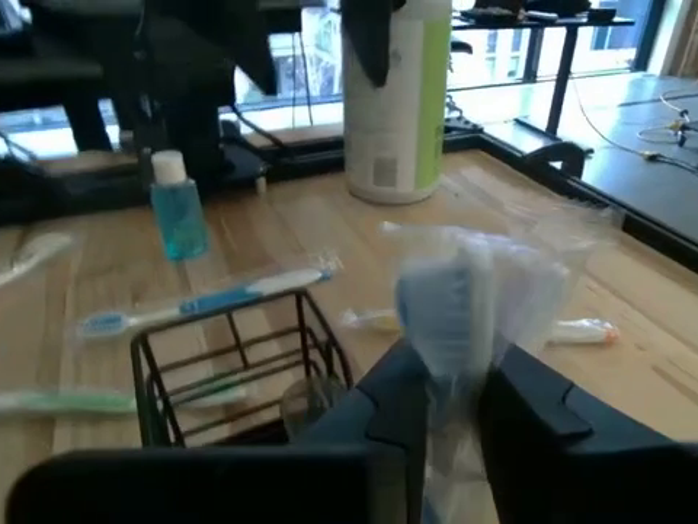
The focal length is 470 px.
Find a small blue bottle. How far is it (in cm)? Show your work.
Pixel: (175, 195)
Edge pixels: (163, 152), (190, 258)
Apparent span = sqrt((190 - 163)**2 + (258 - 152)**2) = 109 px
Actual span ~ 9.3 cm
Distance from the camera = focal length * actual span / apparent span = 470 * 9.3 / 109 = 40.1 cm
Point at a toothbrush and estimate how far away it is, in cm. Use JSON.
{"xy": [106, 325], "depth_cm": 33.2}
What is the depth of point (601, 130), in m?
3.361
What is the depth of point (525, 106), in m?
3.602
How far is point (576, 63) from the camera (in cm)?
401.6
